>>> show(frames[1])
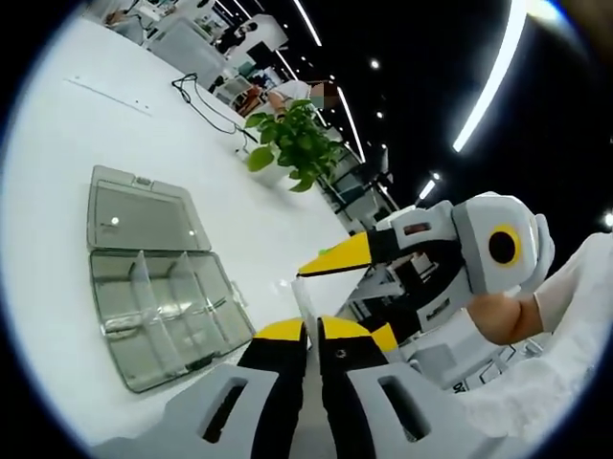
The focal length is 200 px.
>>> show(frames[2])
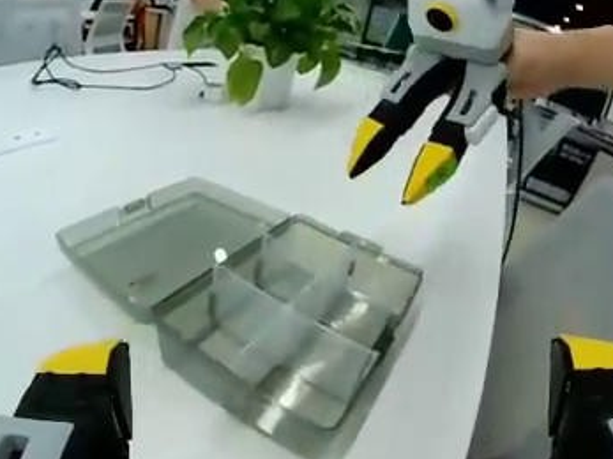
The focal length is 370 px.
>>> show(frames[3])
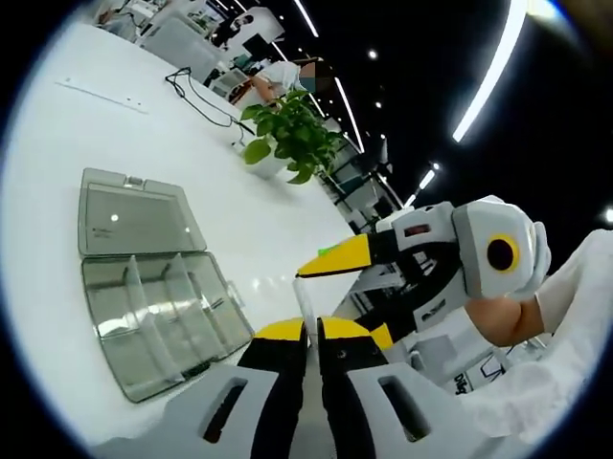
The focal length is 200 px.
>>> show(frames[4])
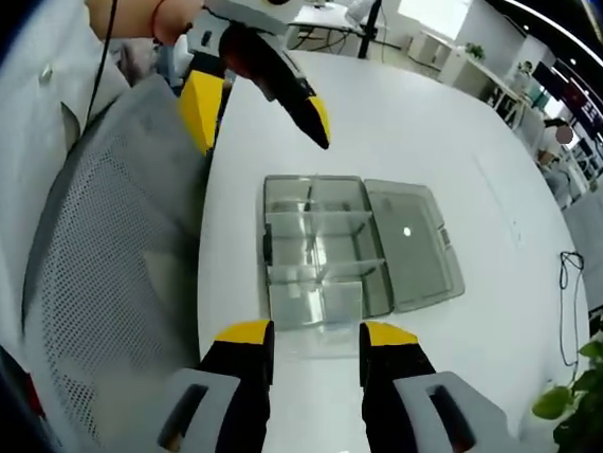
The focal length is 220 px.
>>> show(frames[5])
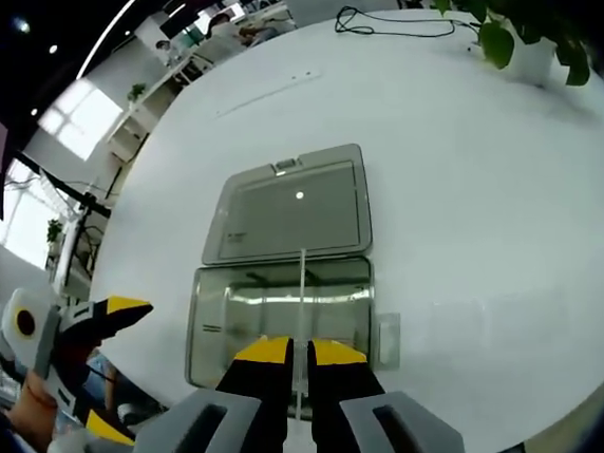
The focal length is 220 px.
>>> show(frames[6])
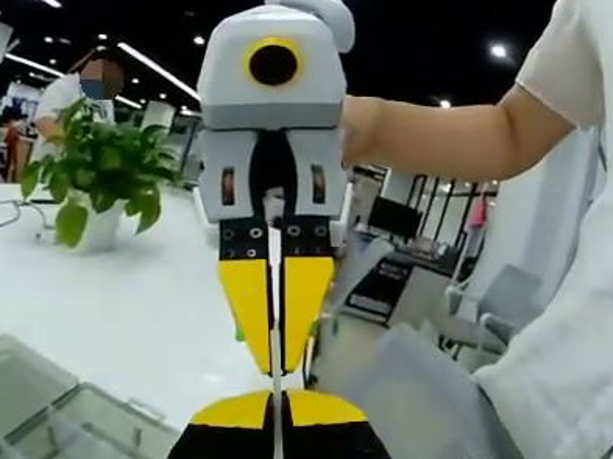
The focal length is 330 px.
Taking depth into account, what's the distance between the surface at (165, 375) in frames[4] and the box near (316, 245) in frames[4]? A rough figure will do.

approximately 0.23m

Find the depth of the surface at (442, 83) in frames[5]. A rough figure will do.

approximately 0.24m

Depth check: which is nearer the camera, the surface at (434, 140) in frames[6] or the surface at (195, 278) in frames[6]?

the surface at (434, 140) in frames[6]

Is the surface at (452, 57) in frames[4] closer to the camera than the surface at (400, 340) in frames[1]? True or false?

false

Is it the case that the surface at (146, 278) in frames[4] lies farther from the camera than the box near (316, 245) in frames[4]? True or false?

false

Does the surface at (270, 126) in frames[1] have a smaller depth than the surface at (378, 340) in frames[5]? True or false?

false

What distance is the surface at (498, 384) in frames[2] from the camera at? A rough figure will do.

approximately 0.25m

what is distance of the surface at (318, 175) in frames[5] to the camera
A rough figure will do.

approximately 0.22m

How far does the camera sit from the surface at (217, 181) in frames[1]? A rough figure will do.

approximately 0.42m

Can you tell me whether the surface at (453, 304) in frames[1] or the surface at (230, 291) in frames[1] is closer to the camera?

the surface at (453, 304) in frames[1]

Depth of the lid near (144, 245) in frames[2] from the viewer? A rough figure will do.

approximately 0.27m

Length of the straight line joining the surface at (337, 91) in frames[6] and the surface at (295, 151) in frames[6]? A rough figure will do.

approximately 0.04m

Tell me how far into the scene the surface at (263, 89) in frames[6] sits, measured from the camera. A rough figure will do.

approximately 0.15m

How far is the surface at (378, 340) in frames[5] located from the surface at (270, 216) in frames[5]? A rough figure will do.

approximately 0.15m

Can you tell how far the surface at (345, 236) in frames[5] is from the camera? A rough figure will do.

approximately 0.18m

